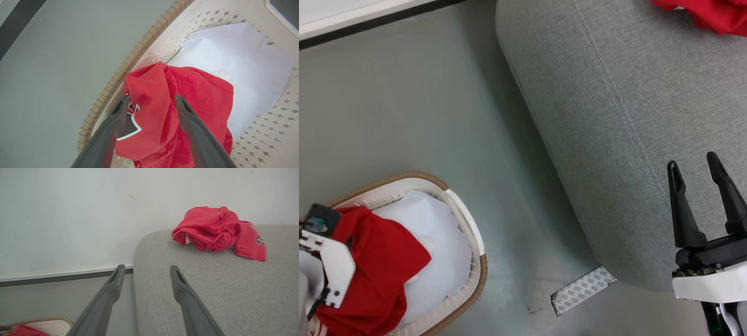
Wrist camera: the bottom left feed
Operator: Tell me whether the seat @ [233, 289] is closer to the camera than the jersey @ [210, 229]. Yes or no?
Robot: Yes
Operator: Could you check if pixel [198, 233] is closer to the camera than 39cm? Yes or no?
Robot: Yes
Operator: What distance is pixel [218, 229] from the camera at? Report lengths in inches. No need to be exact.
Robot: 10in
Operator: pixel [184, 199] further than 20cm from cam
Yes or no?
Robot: Yes
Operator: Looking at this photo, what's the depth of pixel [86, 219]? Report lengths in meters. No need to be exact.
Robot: 0.49m
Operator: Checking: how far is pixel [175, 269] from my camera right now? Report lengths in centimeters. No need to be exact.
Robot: 10cm
